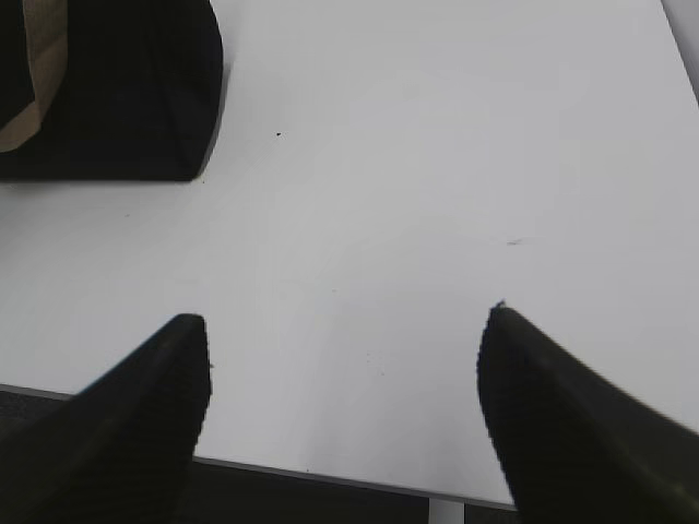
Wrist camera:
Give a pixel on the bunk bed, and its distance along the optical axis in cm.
I'd need a view that shows the bunk bed, and this one doesn't.
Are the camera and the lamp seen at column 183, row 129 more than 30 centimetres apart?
There isn't a lamp in this view.
Checking: how far is the spot at pixel column 430, row 382 from my camera right now? Answer in a sentence.
The spot at pixel column 430, row 382 is at a depth of 34.8 centimetres.
